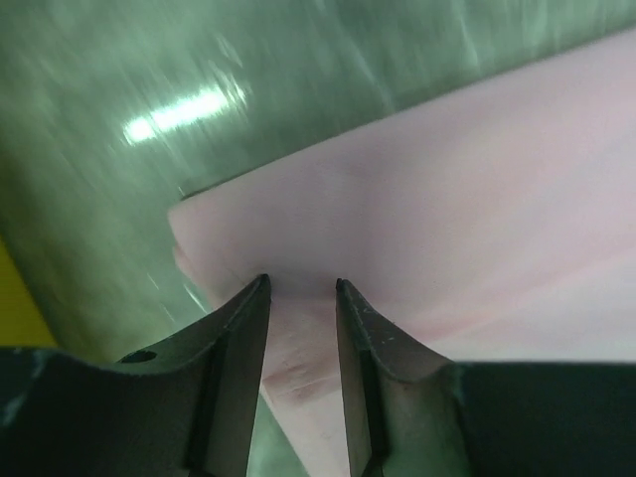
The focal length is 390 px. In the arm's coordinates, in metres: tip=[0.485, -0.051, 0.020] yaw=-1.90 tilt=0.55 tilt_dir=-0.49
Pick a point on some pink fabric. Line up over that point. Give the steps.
Pink fabric: pixel (475, 211)
Where the gripper would land: (300, 283)
Offset right in the image: about 0.067 m
Offset up in the image: about 0.028 m
Image right, in the arm's axes = (cos(yaw), sin(yaw)) = (cos(-1.90), sin(-1.90)) = (-0.323, -0.946)
Image up, in the arm's axes = (-sin(yaw), cos(yaw)) = (0.946, -0.323)
Move = offset right * image right + offset up * image up = 0.067 * (-0.323, -0.946) + 0.028 * (0.946, -0.323) = (0.005, -0.072) m
Goal = tip + move = (0.485, -0.051) + (0.005, -0.072) = (0.490, -0.123) m
Length of the move = sqrt(0.005^2 + (-0.072)^2) = 0.072 m
Lined up before the move (within 0.02 m)? 0.072 >= 0.02, so no
